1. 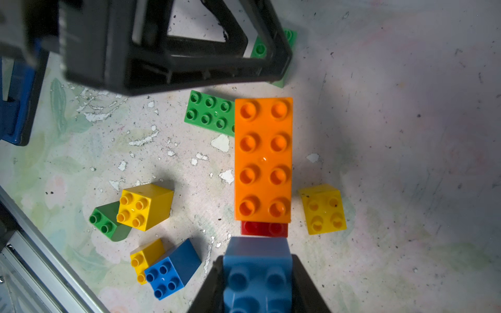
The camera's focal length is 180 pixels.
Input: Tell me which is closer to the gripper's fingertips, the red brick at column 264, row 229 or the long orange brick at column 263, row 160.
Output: red brick
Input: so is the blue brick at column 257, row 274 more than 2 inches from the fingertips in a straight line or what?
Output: No
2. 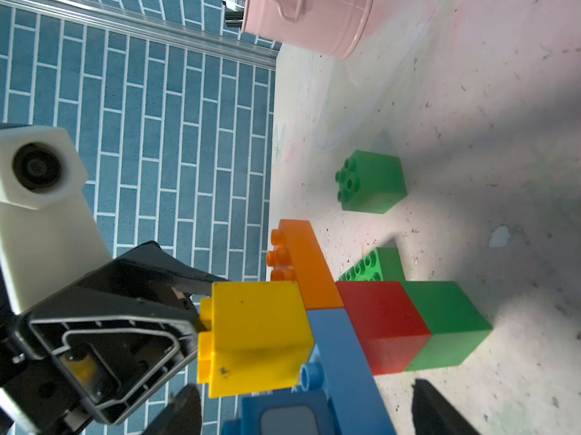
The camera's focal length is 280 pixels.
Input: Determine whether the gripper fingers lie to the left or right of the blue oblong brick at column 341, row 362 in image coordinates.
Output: left
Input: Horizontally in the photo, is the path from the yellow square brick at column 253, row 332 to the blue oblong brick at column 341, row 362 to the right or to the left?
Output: right
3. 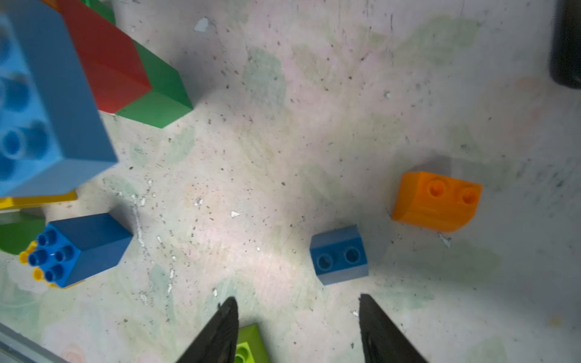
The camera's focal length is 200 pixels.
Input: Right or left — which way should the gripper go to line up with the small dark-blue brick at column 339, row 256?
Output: right
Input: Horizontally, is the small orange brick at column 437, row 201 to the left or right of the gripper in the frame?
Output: right
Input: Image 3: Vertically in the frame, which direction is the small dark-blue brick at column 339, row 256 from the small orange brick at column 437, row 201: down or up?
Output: down
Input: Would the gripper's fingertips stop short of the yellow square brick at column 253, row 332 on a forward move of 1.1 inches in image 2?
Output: No
